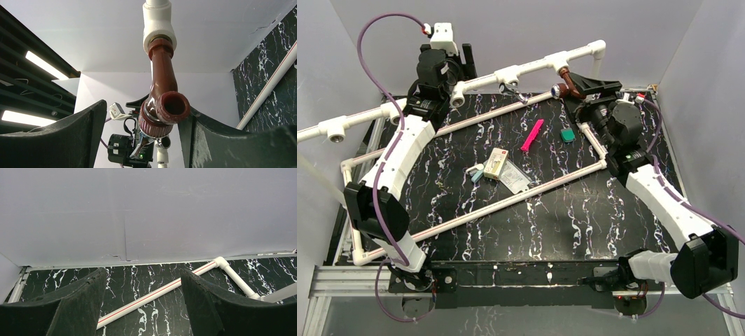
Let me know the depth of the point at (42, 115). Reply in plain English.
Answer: It's 2.227 m away.
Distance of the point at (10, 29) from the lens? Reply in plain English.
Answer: Around 1.728 m.
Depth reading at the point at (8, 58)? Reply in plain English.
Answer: Around 1.723 m.
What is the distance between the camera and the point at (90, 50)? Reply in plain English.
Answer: 0.788 m or so.
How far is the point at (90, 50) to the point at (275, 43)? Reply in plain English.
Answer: About 0.788 m apart.
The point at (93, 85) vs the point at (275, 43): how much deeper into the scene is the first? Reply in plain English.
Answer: Around 0.484 m deeper.
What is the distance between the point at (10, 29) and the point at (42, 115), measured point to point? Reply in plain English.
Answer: Estimated: 1.193 m.
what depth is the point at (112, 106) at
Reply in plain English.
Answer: Looks like 0.448 m.
